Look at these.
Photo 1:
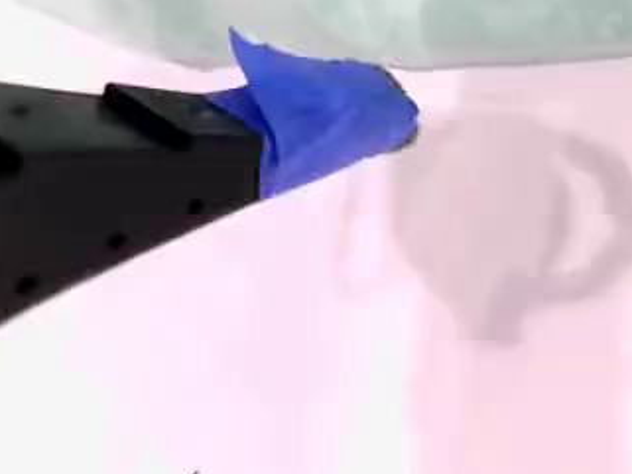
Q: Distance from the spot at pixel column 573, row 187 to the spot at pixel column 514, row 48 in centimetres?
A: 2.9 centimeters.
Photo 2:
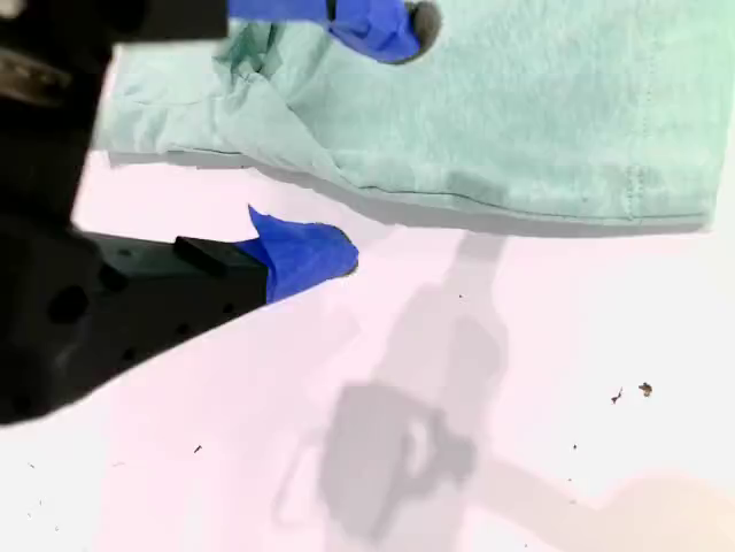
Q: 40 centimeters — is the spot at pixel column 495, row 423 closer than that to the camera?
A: Yes.
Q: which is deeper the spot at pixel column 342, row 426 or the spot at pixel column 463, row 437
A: The spot at pixel column 342, row 426.
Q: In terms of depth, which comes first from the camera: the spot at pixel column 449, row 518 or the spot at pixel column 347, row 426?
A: The spot at pixel column 449, row 518.
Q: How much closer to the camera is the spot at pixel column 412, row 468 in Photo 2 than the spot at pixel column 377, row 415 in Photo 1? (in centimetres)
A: 3.8 centimeters.
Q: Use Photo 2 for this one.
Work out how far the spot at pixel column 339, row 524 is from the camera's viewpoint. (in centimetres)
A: 16.1 centimeters.
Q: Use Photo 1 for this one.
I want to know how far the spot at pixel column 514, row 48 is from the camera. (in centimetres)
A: 14.0 centimeters.
